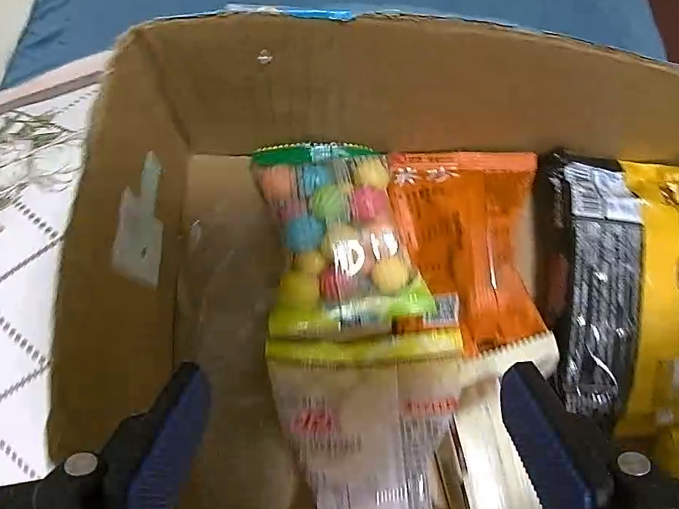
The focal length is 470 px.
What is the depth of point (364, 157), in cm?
22.5
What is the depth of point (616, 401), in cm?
19.8
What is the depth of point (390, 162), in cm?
22.9
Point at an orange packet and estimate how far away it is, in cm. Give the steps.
Location: (455, 202)
Edge pixels: (461, 152), (473, 355)
Size in the image = √((473 − 461)² + (355 − 152)²) = 203 px
Physical size ≈ 9.9 cm
Distance from the camera = focal length × physical size ÷ size in the image = 470 × 9.9 ÷ 203 = 22.9 cm
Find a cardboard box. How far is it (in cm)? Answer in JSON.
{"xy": [203, 92], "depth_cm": 18.5}
